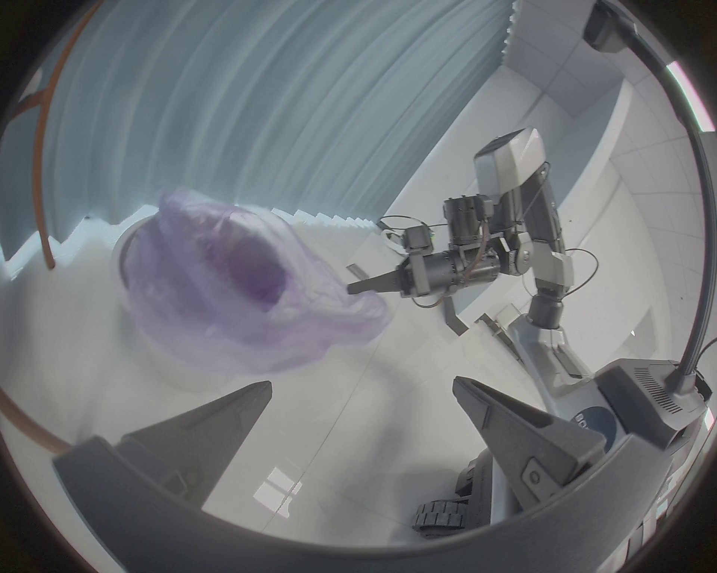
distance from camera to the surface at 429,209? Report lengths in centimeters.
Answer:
201
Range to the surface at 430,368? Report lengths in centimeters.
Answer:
72
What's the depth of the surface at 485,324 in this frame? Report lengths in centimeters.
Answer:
188
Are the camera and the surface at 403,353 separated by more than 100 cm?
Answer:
Nope
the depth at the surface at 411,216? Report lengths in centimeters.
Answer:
210
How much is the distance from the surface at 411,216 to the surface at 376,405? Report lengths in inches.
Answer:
81
